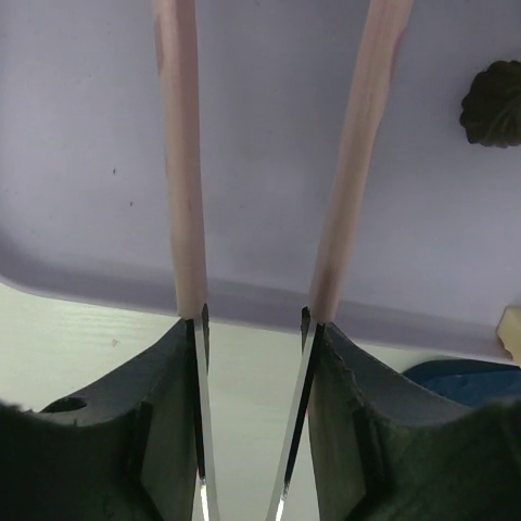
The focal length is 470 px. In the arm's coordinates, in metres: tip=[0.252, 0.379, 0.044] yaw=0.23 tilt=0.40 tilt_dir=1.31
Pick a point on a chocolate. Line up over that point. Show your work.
Chocolate: pixel (512, 105)
Where the gripper would land: (238, 262)
Error right in the image: about 0.086 m
Error up in the image: about 0.057 m
Image right, in the arm's axes = (cos(yaw), sin(yaw)) = (cos(0.23), sin(0.23)) = (0.974, 0.228)
Image up, in the arm's axes = (-sin(yaw), cos(yaw)) = (-0.228, 0.974)
Move = error right * image right + error up * image up = 0.086 * (0.974, 0.228) + 0.057 * (-0.228, 0.974) = (0.071, 0.075) m
Target = tip + move = (0.252, 0.379) + (0.071, 0.075) = (0.323, 0.454) m
Length of the move = sqrt(0.071^2 + 0.075^2) = 0.103 m
Lined up before moving (within 0.02 m)? 0.103 >= 0.02, so no
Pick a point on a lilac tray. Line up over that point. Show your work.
Lilac tray: pixel (480, 216)
Where the gripper would land: (238, 262)
Error right in the image: about 0.096 m
Error up in the image: about 0.011 m
Image right, in the arm's axes = (cos(yaw), sin(yaw)) = (cos(0.23), sin(0.23)) = (0.974, 0.228)
Image up, in the arm's axes = (-sin(yaw), cos(yaw)) = (-0.228, 0.974)
Move = error right * image right + error up * image up = 0.096 * (0.974, 0.228) + 0.011 * (-0.228, 0.974) = (0.091, 0.033) m
Target = tip + move = (0.252, 0.379) + (0.091, 0.033) = (0.343, 0.412) m
Length of the move = sqrt(0.091^2 + 0.033^2) = 0.097 m
Lined up before moving (within 0.02 m)? 0.097 >= 0.02, so no
